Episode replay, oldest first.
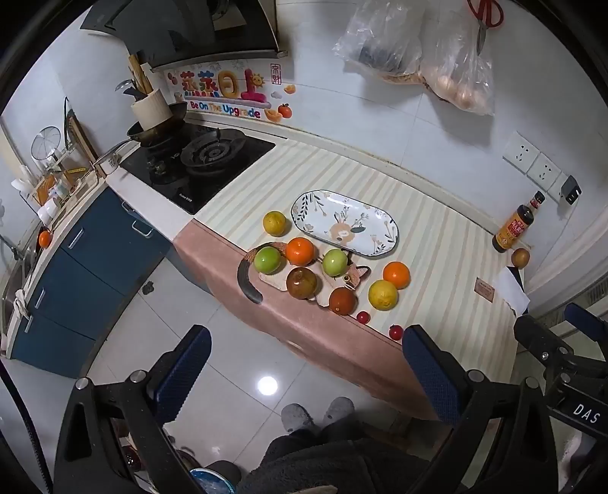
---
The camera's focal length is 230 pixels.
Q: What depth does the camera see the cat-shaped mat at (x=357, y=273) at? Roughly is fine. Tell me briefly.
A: Maybe 53cm.
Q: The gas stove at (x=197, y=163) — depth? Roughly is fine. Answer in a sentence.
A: It's roughly 71cm from the lens.
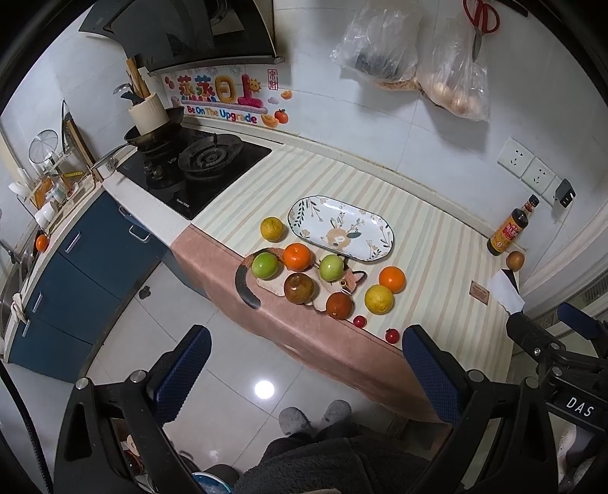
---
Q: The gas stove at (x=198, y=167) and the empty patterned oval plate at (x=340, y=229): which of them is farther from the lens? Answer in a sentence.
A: The gas stove is farther.
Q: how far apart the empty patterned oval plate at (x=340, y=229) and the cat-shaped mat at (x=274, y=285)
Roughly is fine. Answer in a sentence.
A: My estimate is 23cm.
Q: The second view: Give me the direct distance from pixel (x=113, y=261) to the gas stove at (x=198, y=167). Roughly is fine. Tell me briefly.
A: Somewhere around 87cm.
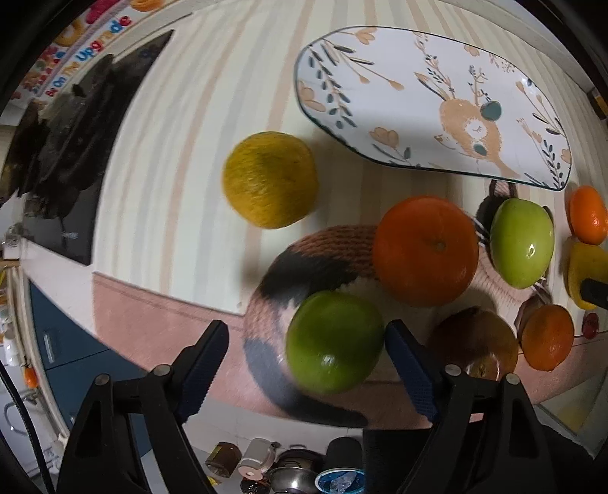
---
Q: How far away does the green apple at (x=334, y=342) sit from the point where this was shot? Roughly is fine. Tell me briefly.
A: 10cm or so.
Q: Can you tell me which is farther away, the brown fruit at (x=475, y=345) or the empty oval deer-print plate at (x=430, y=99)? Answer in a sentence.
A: I'd go with the empty oval deer-print plate.
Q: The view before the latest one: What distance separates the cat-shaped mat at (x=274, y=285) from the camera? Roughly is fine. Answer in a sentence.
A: It's roughly 53cm from the lens.
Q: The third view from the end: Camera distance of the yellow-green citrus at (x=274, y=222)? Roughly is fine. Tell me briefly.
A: 54cm or so.
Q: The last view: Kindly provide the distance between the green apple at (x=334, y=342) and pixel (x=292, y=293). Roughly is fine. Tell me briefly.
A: Estimated: 6cm.
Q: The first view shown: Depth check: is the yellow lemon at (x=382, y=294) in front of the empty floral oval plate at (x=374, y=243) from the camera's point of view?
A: Yes.
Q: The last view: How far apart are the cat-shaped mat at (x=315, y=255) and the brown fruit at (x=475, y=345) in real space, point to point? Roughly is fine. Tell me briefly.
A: Just about 12cm.
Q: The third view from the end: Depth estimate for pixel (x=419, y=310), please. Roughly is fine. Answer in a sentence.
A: It's roughly 48cm from the lens.
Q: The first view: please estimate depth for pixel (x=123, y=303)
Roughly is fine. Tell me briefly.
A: Somewhere near 121cm.
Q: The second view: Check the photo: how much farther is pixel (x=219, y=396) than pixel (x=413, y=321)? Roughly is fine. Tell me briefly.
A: Around 55cm deeper.
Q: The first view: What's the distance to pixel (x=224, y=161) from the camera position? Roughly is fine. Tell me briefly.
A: 71cm or so.
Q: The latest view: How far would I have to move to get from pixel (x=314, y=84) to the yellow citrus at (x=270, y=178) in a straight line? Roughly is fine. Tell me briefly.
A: Around 10cm, point to point.
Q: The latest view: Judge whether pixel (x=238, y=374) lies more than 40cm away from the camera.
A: No.
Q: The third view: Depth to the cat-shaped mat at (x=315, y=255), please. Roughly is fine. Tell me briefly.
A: 16cm from the camera.
